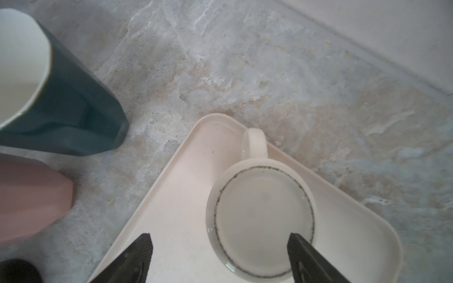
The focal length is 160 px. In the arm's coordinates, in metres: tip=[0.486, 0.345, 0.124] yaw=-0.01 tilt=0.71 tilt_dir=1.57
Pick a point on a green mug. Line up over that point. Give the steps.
Green mug: pixel (62, 114)
Spot straight below the gripper: (216, 236)
Error right in the picture ≈ -0.109 m
Error up in the picture ≈ 0.079 m
Picture right, in the arm's axes = (cos(yaw), sin(yaw)) = (cos(-0.01), sin(-0.01)) = (1.000, -0.010)
Picture up, in the arm's axes = (-sin(yaw), cos(yaw)) = (0.010, 1.000)
Move = error right × picture right + error up × picture up = -0.109 × (1.000, -0.010) + 0.079 × (0.010, 1.000) = (-0.108, 0.080) m
Target = tip + move = (0.486, 0.345) + (-0.108, 0.080) = (0.378, 0.425) m
Distance to move = √((-0.108)² + 0.080²) = 0.134 m
Lined up before moving (within 0.02 m)? 0.134 ≥ 0.02, so no
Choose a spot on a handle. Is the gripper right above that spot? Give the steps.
Handle: pixel (253, 142)
Spot straight below the gripper: (216, 236)
Error right in the picture ≈ 0.033 m
Error up in the picture ≈ 0.067 m
Picture right, in the arm's axes = (cos(yaw), sin(yaw)) = (cos(-0.01), sin(-0.01)) = (1.000, -0.010)
Picture up, in the arm's axes = (-sin(yaw), cos(yaw)) = (0.010, 1.000)
Move = error right × picture right + error up × picture up = 0.033 × (1.000, -0.010) + 0.067 × (0.010, 1.000) = (0.034, 0.067) m
Target = tip + move = (0.486, 0.345) + (0.034, 0.067) = (0.520, 0.412) m
Distance to move = √(0.034² + 0.067²) = 0.075 m
Lined up (within 0.02 m)? 0.075 ≥ 0.02, so no
